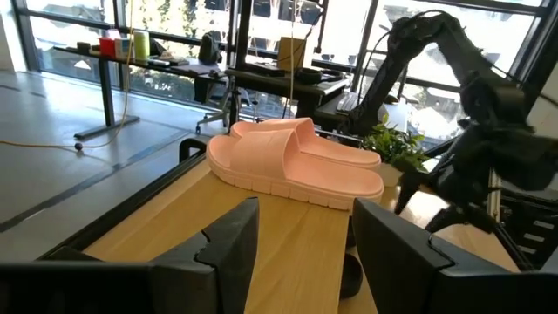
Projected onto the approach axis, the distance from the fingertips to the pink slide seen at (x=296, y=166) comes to 10.0 inches.
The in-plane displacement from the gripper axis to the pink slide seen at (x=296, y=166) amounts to 0.4 inches to the right and 3.2 inches down.
